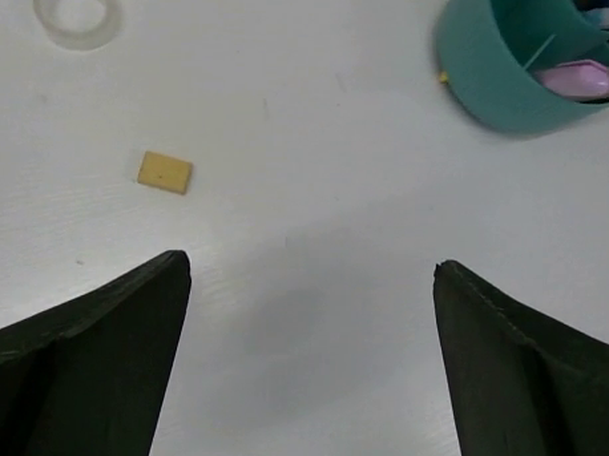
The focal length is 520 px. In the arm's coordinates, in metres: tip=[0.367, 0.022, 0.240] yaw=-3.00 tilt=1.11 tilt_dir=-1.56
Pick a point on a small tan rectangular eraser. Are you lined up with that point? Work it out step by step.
Small tan rectangular eraser: at (162, 172)
Going straight down, the gripper lands at: (236, 299)
Error right in the image ≈ -0.056 m
Error up in the image ≈ 0.084 m
Image right, in the arm's axes = (cos(yaw), sin(yaw)) = (cos(-3.00), sin(-3.00)) = (-0.990, -0.141)
Image up, in the arm's axes = (-sin(yaw), cos(yaw)) = (0.141, -0.990)
Move = error right × image right + error up × image up = -0.056 × (-0.990, -0.141) + 0.084 × (0.141, -0.990) = (0.067, -0.075) m
New position = tip + move = (0.367, 0.022) + (0.067, -0.075) = (0.434, -0.053) m
Length of the move = √(0.067² + (-0.075)²) = 0.101 m
Lined up (within 0.02 m)? 0.101 ≥ 0.02, so no
